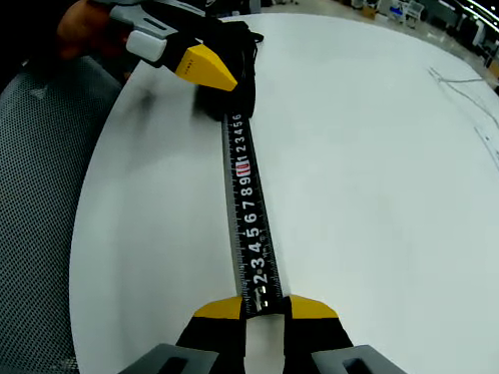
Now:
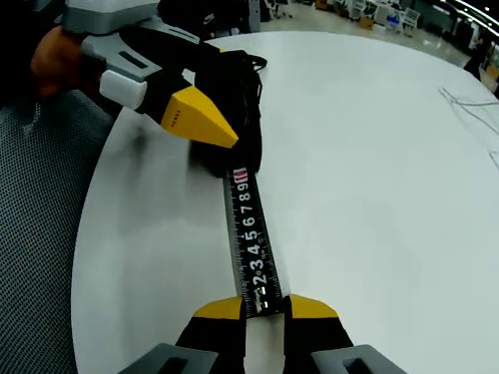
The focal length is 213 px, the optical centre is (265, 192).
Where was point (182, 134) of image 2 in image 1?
[193, 80]
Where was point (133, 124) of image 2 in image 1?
[141, 88]
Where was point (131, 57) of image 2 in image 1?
[153, 22]
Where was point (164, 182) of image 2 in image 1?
[169, 132]
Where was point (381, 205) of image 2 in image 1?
[362, 153]
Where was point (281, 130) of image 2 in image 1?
[274, 91]
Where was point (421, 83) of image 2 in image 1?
[411, 64]
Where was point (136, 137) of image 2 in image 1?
[144, 98]
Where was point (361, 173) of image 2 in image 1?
[344, 127]
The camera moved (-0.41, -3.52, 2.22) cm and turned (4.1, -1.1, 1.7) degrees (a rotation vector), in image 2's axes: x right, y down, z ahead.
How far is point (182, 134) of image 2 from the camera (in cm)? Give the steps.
Match in image 1: (193, 80)
Lens distortion: too large to triangulate
Depth ≈ 12.7 cm
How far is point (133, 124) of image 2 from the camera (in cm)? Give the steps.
Match in image 1: (141, 88)
Lens distortion: too large to triangulate
Depth ≈ 22.5 cm
